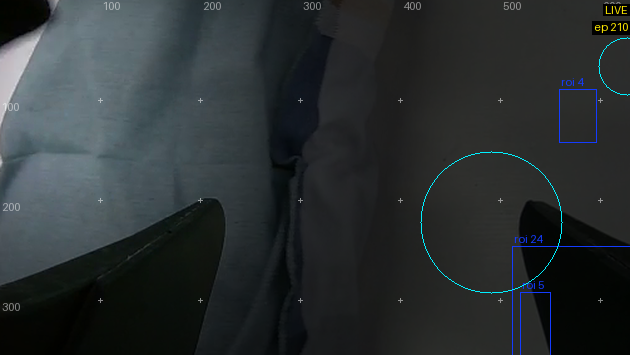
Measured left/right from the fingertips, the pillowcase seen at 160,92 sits 13.3 centimeters to the left.
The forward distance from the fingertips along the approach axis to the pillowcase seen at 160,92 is 14.4 centimeters.
